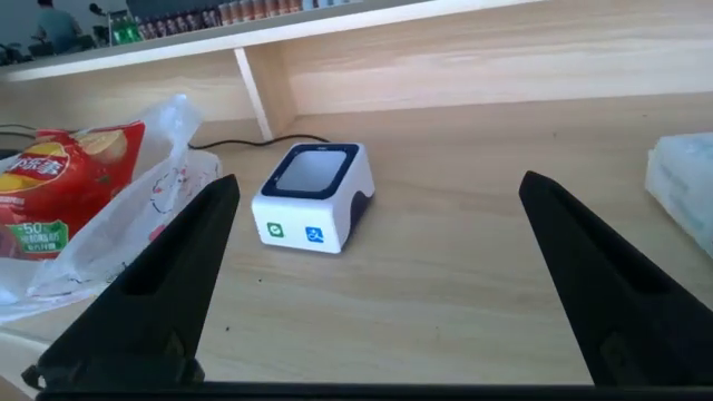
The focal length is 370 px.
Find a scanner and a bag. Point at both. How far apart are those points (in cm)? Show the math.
Scanner: pixel (312, 197), depth ~ 35.7 cm
Bag: pixel (156, 212), depth ~ 40.6 cm
Difference across the image ~ 18.2 cm
Depth difference = 40.6 - 35.7 = 4.9 cm
Distance = sqrt(difference across the image**2 + depth difference**2) = sqrt(18.2**2 + 4.9**2) = 18.8 cm
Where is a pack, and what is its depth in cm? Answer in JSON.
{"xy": [685, 183], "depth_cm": 29.8}
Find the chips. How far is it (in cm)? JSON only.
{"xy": [61, 177], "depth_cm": 41.1}
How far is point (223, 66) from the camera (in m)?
0.687
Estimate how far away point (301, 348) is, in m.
0.296
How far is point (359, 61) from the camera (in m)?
0.608
